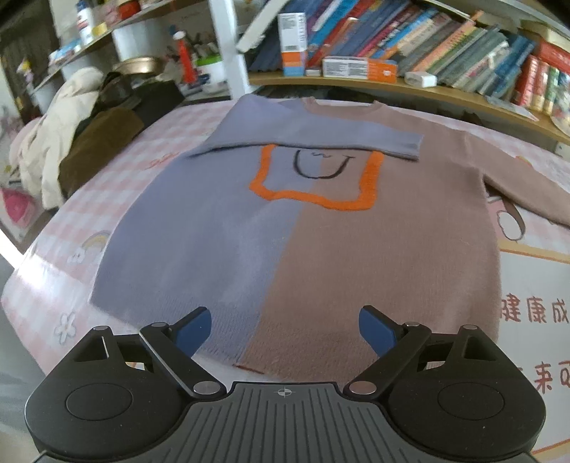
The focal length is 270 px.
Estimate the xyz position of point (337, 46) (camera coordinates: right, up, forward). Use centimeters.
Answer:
(10.7, 41.8, 43.6)

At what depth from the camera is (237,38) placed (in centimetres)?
41.3

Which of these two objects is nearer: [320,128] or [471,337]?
[471,337]

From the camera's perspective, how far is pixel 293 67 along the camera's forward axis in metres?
0.46

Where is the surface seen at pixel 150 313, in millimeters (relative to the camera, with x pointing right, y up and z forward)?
(-109, -54, 190)

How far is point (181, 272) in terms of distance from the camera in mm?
213

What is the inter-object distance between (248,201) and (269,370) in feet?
0.54

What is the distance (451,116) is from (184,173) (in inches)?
26.73

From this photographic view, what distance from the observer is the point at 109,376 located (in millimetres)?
56

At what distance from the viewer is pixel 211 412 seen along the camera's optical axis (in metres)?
0.05

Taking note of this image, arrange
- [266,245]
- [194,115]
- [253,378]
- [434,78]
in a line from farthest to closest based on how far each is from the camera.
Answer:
[194,115] > [434,78] > [266,245] > [253,378]

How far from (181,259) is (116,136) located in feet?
1.26

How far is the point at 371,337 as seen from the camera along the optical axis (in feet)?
0.39

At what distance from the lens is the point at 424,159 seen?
28.3 cm

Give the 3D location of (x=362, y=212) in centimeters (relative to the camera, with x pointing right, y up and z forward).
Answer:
(6.9, 3.1, 23.6)

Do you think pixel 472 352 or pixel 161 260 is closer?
pixel 472 352

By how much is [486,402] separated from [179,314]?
0.643ft

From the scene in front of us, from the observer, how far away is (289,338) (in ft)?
0.56

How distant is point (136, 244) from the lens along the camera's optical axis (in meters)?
0.24

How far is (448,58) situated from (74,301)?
2.387 feet

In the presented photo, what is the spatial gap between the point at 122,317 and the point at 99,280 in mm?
48

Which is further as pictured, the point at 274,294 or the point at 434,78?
the point at 434,78

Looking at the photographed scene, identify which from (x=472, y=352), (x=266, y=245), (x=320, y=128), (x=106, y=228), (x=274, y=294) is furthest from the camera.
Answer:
(x=320, y=128)
